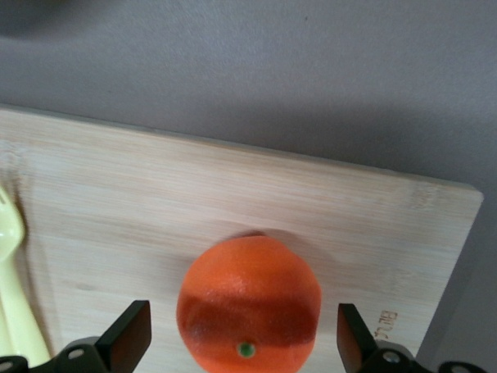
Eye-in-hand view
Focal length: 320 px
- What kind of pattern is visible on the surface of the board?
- Wood grain
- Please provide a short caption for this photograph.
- A gripper is positioned around an orange fruit on a wooden board.
- Hey, is the yellow fork near (x=9, y=271) within 380 millimetres of your fingertips right now? (Y/N)
- Y
- which direction should the robot hand go, and how much, to face the orange near (x=247, y=308) straight on
Roughly is fine.
- Right: 3 millimetres and up: 15 millimetres
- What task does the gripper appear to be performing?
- Picking up a round fruit
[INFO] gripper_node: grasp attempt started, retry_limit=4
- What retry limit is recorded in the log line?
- 4
